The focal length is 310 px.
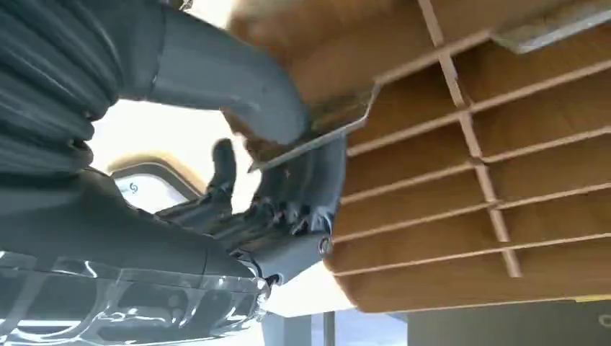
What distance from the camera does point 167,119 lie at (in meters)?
0.29

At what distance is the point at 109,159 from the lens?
32.8 centimetres

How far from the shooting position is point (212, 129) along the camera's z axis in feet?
0.97

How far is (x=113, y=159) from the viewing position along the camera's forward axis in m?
0.33

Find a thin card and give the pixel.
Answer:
[339, 115]

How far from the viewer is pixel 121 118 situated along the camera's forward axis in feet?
0.94

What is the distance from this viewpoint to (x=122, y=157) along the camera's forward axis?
0.33m

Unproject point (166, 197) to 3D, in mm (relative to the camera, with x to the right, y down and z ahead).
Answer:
(-157, 25, 350)

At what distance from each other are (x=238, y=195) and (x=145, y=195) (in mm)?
101

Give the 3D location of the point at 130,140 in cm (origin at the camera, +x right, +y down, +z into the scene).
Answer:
(-17.3, -3.5, 30.5)

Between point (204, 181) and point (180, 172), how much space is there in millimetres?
27

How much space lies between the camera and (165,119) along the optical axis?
0.937 feet

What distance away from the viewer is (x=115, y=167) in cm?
33.7
